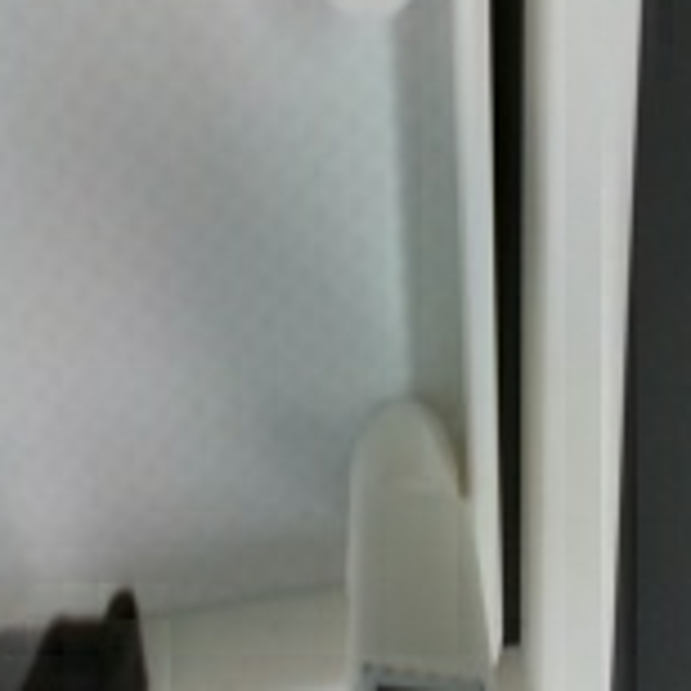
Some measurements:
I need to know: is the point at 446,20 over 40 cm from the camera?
No.
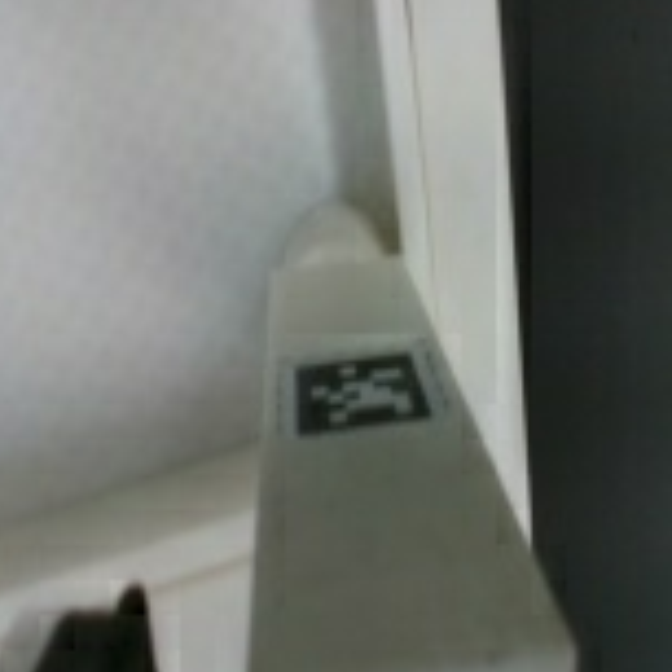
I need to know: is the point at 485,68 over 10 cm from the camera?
Yes.
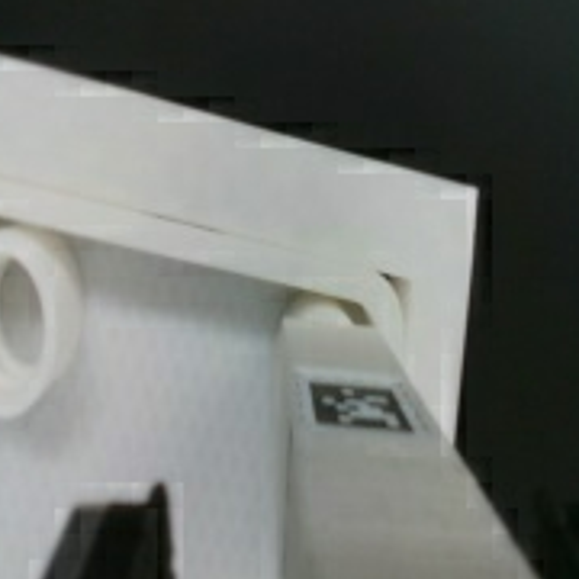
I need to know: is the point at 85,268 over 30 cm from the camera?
No.
